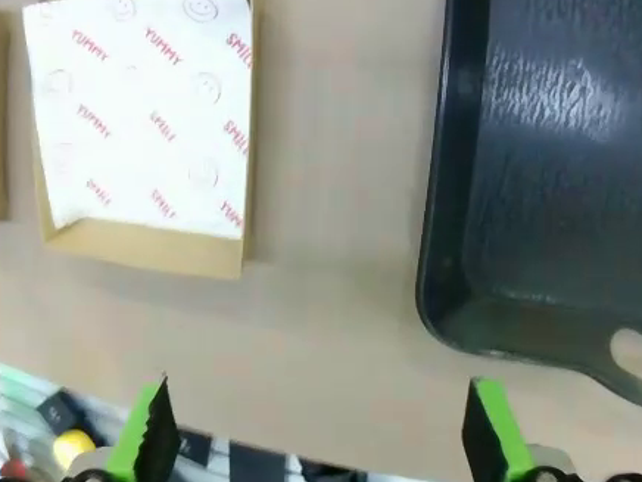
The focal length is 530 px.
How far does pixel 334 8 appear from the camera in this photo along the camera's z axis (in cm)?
24.0

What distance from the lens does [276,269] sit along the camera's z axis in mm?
288

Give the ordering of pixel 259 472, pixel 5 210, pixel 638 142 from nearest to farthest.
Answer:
1. pixel 638 142
2. pixel 5 210
3. pixel 259 472

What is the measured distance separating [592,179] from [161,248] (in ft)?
0.744

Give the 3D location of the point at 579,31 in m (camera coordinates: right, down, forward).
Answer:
(0.115, -0.093, 0.207)

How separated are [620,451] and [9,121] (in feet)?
1.439

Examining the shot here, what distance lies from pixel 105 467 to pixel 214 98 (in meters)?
0.208

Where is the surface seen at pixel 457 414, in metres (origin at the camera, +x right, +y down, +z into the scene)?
(0.078, 0.099, 0.287)

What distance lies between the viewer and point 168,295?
1.016ft

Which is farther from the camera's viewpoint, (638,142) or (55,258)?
(55,258)

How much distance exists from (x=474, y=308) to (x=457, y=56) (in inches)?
4.63

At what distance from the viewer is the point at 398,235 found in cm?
26.6

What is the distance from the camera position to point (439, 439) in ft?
0.966

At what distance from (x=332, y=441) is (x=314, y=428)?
1.4 cm

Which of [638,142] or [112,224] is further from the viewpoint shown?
[112,224]

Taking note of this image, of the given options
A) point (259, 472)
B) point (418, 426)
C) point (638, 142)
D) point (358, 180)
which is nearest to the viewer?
point (638, 142)

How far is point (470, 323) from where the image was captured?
0.805ft

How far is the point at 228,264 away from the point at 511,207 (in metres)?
0.149

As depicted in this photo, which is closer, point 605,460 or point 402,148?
point 402,148

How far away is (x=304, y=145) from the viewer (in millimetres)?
264

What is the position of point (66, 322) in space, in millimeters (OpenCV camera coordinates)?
(-176, 56, 341)

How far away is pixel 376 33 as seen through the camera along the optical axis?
239 millimetres

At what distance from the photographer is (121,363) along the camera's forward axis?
1.108 ft
